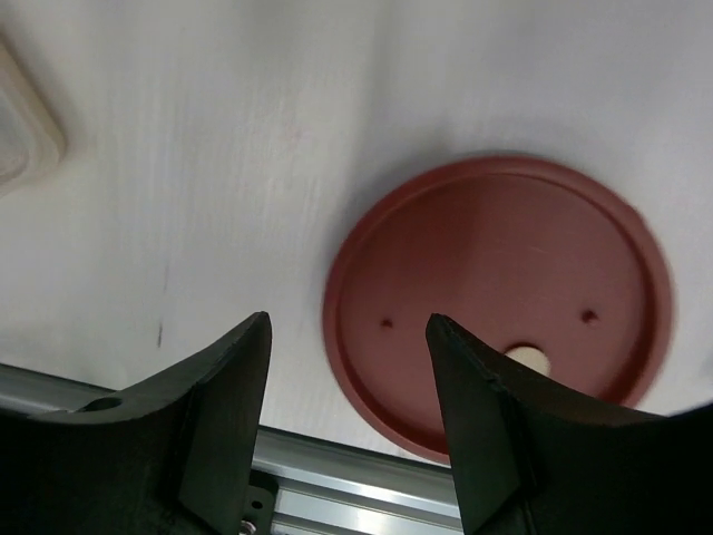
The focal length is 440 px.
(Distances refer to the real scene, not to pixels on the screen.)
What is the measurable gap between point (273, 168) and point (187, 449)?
12.9 centimetres

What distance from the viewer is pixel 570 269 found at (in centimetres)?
18.1

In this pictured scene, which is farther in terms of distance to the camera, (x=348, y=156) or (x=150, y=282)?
(x=150, y=282)

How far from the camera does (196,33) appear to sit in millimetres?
166

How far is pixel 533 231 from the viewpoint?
17.9 centimetres

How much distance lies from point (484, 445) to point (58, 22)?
0.691 feet

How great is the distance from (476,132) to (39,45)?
6.98 inches

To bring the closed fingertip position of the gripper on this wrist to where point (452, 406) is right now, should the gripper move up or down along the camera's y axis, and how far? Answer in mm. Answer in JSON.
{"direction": "down", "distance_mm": 18}

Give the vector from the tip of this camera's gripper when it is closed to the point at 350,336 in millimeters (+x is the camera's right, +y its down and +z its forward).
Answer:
(-2, 11, 53)

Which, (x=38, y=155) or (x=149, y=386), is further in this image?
(x=38, y=155)

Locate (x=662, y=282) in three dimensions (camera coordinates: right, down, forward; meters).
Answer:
(0.121, 0.004, 0.171)

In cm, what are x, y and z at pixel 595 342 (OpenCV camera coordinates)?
(10.5, 3.1, 19.0)

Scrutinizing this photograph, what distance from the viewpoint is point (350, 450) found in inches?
9.40

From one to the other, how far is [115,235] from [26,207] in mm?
42

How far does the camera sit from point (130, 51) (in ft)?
0.56

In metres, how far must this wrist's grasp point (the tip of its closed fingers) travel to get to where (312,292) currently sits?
0.06

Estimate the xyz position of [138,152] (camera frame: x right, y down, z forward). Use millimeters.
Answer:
(-94, -51, 184)

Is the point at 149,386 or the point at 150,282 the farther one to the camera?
the point at 150,282

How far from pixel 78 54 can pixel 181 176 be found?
0.06 metres

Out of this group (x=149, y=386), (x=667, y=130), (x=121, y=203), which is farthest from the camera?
(x=121, y=203)

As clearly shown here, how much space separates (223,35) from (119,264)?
0.11 meters

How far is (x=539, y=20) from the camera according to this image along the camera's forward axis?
0.15 meters

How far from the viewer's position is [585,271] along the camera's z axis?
0.18 meters

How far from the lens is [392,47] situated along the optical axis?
162mm

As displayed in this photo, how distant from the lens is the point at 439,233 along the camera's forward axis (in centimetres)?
18.3

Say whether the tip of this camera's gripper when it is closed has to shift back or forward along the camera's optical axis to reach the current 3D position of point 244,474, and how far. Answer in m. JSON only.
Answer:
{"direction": "back", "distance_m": 0.034}

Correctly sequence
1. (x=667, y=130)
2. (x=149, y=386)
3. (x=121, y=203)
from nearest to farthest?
1. (x=149, y=386)
2. (x=667, y=130)
3. (x=121, y=203)
